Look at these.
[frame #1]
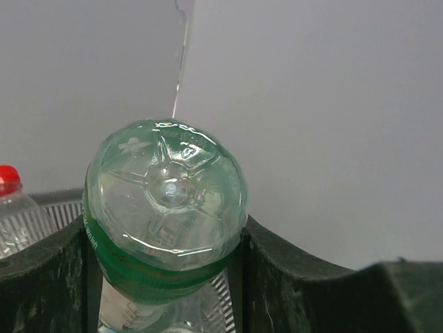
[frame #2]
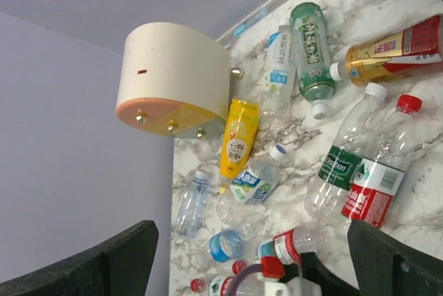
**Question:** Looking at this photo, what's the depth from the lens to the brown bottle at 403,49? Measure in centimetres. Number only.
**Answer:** 44.1

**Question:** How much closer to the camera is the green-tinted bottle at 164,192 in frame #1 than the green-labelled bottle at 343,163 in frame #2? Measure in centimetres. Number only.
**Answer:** 40.2

